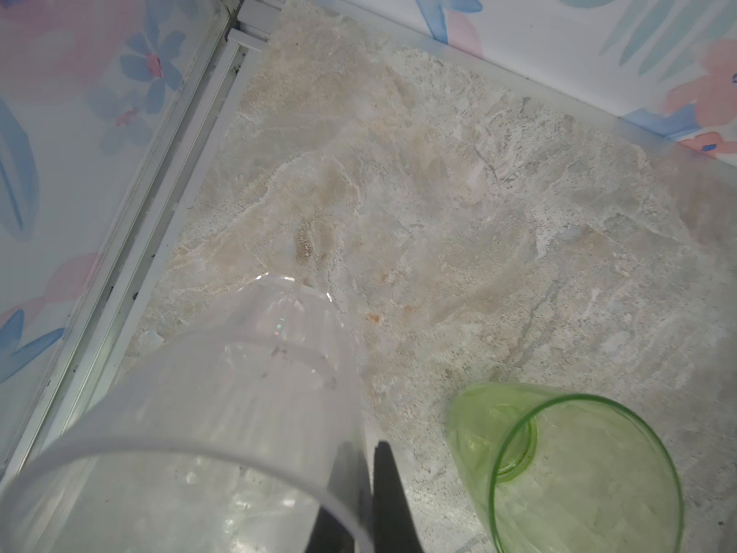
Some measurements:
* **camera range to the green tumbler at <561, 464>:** 21.9 cm
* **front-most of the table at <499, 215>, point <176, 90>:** The table at <499, 215>
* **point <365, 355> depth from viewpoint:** 21.8 cm
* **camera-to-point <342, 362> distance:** 21.5 cm
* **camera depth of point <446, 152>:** 24.1 cm
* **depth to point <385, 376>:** 21.7 cm
